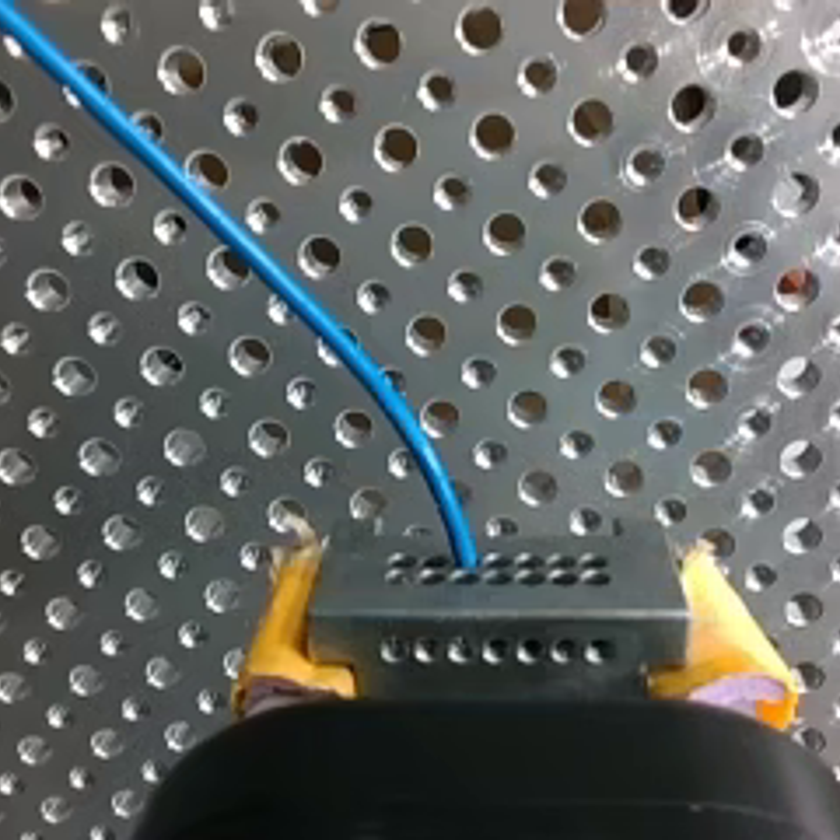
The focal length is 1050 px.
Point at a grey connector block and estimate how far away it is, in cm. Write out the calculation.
Position in the image: (554, 621)
Opposite edges: (309, 614), (687, 609)
Span in the image = √((687 − 309)² + (614 − 609)²) = 378 px
True span ≈ 4.0 cm
Distance = focal length × true span ÷ span in the image = 1050 × 4.0 ÷ 378 = 11.1 cm
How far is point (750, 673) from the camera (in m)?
0.111
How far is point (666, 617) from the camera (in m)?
0.111
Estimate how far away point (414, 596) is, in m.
0.114
